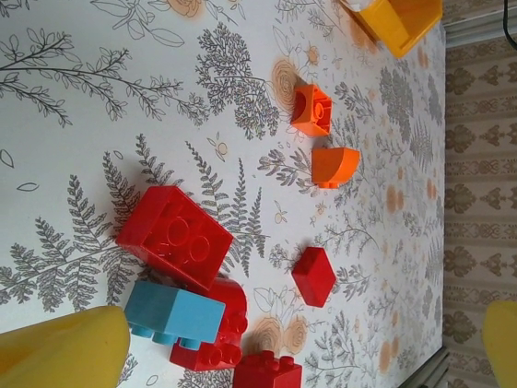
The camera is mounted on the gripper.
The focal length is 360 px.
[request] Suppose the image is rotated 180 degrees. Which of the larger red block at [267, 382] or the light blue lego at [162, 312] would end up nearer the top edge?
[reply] the larger red block
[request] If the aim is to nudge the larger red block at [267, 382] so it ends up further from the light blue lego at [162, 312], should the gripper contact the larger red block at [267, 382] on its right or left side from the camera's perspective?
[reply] left
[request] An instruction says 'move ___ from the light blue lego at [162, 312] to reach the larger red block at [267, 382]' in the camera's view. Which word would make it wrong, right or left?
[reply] left
